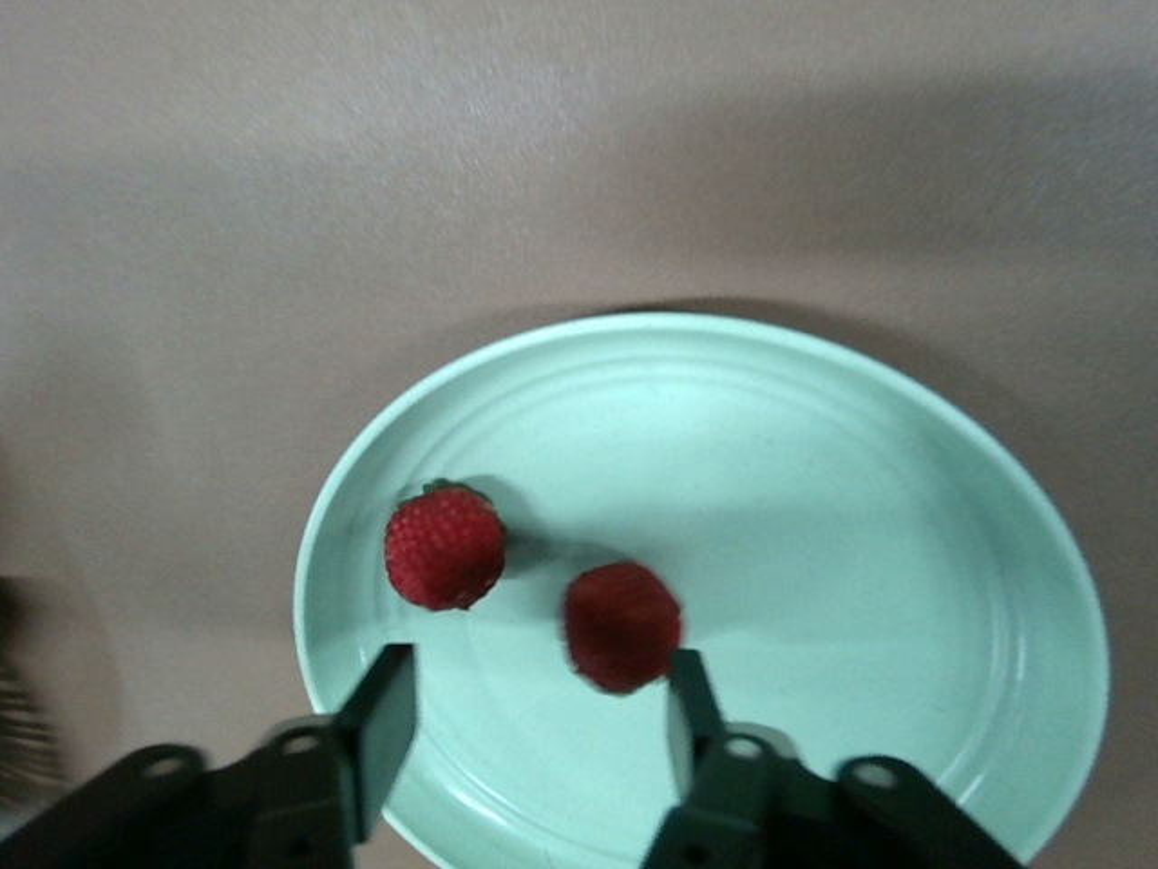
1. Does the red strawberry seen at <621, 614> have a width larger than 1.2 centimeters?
yes
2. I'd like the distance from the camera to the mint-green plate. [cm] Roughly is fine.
18
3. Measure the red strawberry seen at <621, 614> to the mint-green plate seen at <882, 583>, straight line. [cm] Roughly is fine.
7
